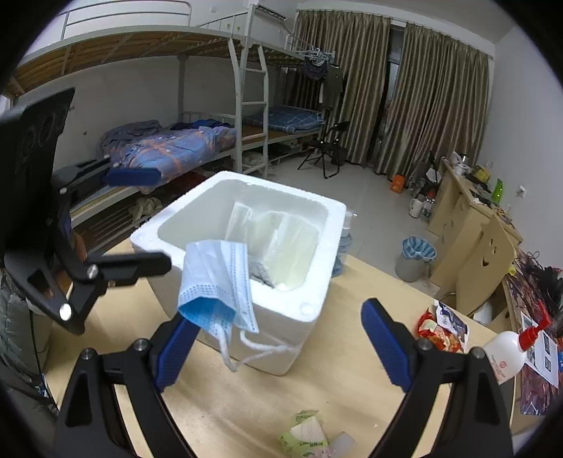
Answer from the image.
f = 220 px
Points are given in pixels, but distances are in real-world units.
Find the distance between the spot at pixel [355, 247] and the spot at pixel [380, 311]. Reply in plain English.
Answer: Straight-line distance, the spot at pixel [355, 247] to the spot at pixel [380, 311]: 159.3 centimeters.
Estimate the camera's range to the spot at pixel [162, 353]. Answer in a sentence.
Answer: The camera sees the spot at pixel [162, 353] at a depth of 6.4 centimeters.
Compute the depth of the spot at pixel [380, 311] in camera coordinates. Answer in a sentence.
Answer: Measured from the camera, the spot at pixel [380, 311] is 9.5 centimeters away.
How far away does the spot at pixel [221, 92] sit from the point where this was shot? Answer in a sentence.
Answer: Looking through the camera, the spot at pixel [221, 92] is about 223.6 centimeters away.
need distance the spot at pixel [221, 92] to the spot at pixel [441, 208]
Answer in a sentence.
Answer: The vector from the spot at pixel [221, 92] to the spot at pixel [441, 208] has a length of 292.8 centimeters.
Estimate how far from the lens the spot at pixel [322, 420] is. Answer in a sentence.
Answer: The spot at pixel [322, 420] appears at a camera distance of 18.6 centimeters.
